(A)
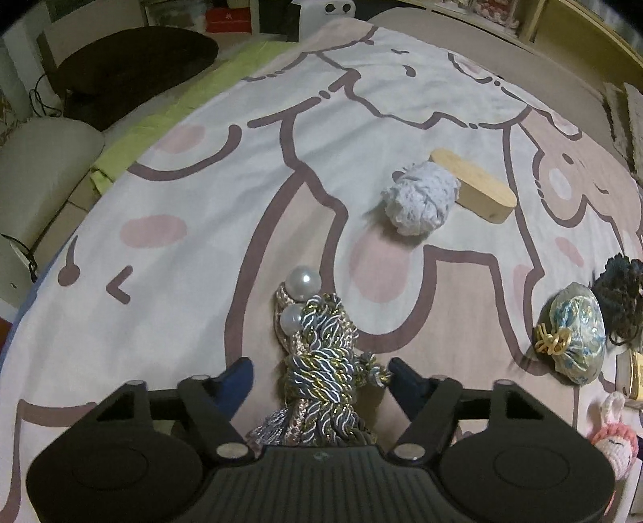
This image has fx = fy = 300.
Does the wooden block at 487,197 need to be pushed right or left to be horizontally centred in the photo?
left
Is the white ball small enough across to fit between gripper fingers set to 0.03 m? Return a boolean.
true
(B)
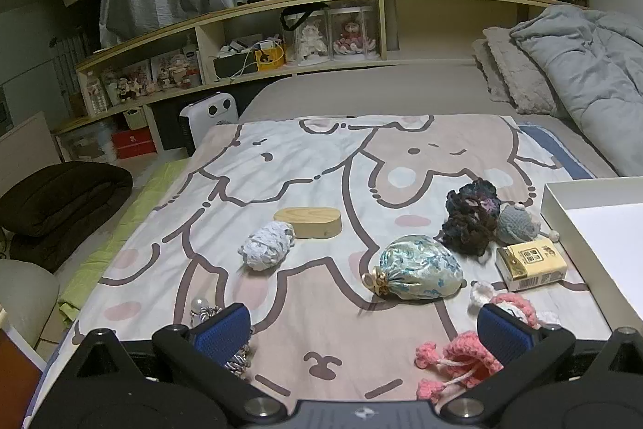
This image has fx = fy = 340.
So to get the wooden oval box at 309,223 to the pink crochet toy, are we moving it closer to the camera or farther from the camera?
closer
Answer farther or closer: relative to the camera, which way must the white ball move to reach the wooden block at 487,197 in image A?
farther
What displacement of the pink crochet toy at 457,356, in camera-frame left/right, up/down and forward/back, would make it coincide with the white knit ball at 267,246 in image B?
0.187 m left / 0.085 m up / 0.114 m forward
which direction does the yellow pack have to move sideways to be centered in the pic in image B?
left
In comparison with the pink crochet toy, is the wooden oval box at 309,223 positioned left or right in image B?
left
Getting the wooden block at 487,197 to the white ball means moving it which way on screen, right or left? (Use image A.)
left
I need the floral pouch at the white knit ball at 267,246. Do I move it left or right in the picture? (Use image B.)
left
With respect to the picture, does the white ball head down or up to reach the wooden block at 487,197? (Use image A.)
up
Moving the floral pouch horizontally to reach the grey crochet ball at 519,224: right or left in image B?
right
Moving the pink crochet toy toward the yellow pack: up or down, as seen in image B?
up
